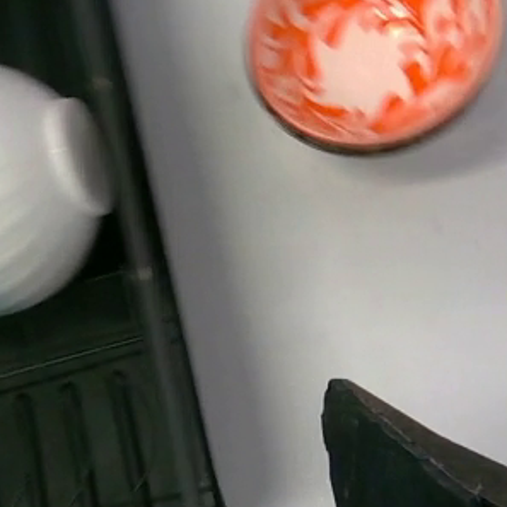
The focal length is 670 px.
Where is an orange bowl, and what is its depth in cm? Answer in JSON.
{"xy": [376, 24], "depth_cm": 35.9}
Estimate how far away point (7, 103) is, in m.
0.28
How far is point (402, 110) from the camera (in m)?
0.35
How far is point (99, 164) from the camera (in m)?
0.31
